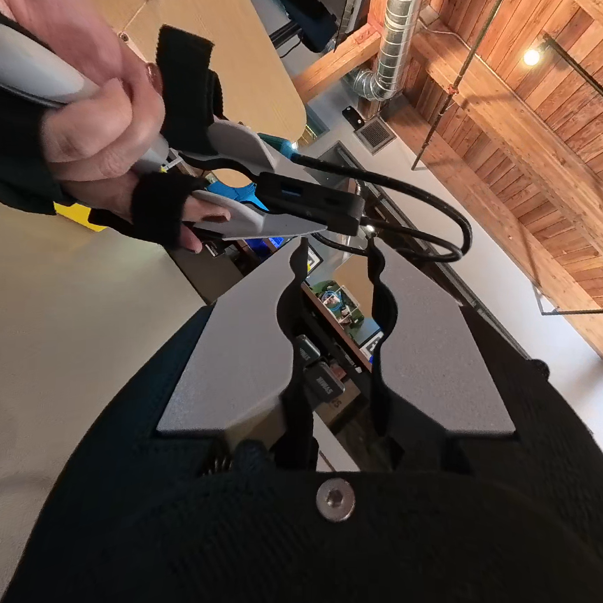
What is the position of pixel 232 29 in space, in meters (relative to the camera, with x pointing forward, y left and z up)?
(0.519, 0.110, 0.447)

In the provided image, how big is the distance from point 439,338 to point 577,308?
4799 millimetres

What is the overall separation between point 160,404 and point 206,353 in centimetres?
1.5

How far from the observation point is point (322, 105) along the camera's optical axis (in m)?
4.152

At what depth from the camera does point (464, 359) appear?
7.6 cm

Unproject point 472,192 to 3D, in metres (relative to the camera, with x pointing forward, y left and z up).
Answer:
(3.820, -2.162, 1.384)

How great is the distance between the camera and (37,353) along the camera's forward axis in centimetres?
21.9

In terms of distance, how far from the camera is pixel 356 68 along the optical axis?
3239 mm

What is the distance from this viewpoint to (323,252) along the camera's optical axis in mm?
4191

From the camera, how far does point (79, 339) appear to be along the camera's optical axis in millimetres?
259

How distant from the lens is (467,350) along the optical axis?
78mm

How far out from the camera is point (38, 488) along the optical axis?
0.170 metres

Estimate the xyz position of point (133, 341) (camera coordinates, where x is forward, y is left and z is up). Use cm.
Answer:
(31.7, 14.4, -3.2)

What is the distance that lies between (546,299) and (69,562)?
4.784 meters

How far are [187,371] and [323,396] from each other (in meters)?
0.565

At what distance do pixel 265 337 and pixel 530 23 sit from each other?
3429 mm

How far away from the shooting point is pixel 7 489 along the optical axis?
0.525 ft
